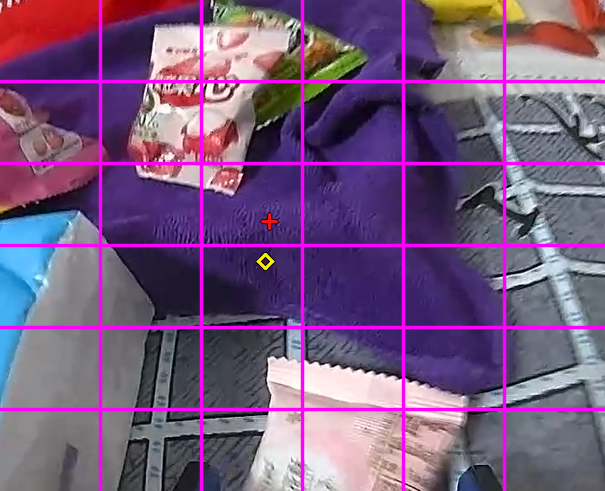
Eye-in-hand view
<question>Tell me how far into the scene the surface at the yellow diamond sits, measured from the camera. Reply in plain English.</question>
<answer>0.147 metres or so.</answer>
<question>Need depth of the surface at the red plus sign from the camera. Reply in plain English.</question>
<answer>It's roughly 0.141 metres from the lens.</answer>
